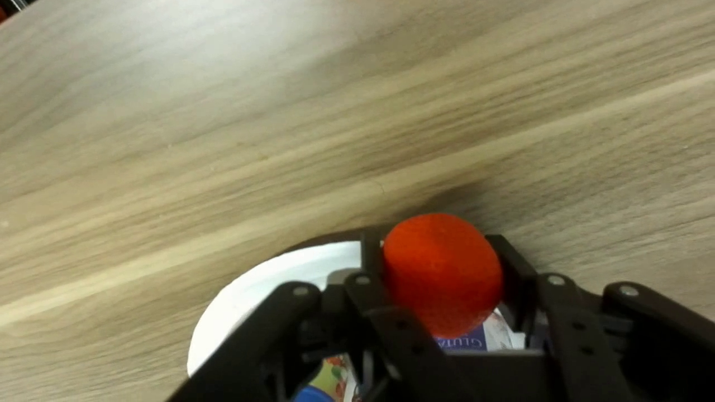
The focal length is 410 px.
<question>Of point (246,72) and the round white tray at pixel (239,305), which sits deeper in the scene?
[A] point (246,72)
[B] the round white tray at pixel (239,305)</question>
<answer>[B] the round white tray at pixel (239,305)</answer>
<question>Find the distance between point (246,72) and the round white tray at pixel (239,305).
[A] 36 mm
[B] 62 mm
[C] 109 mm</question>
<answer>[C] 109 mm</answer>
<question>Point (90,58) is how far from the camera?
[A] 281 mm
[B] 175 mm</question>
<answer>[B] 175 mm</answer>
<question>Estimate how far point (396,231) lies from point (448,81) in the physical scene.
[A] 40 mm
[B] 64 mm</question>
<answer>[B] 64 mm</answer>
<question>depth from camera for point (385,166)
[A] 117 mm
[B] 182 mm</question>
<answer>[B] 182 mm</answer>
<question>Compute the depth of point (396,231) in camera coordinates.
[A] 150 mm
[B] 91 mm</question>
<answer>[A] 150 mm</answer>
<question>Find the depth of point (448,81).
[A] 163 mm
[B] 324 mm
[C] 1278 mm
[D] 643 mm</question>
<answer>[A] 163 mm</answer>
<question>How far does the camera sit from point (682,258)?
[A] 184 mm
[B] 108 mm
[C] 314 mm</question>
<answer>[A] 184 mm</answer>
